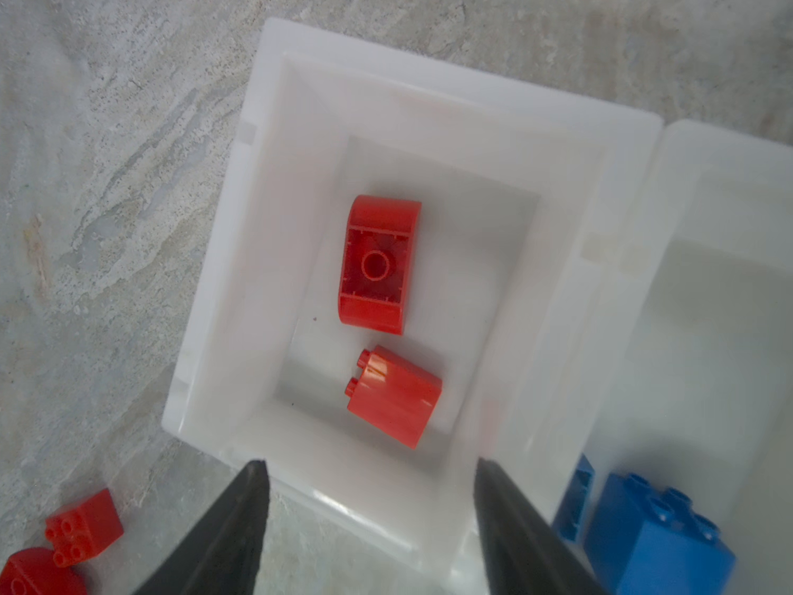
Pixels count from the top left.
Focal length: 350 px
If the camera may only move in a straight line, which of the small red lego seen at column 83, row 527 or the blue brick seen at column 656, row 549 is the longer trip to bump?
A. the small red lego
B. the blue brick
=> A
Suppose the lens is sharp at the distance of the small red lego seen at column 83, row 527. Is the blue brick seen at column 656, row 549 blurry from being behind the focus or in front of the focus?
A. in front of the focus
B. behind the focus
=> A
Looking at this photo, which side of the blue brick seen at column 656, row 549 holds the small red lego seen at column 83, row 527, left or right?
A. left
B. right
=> A
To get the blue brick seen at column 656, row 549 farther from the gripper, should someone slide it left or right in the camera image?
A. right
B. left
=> A
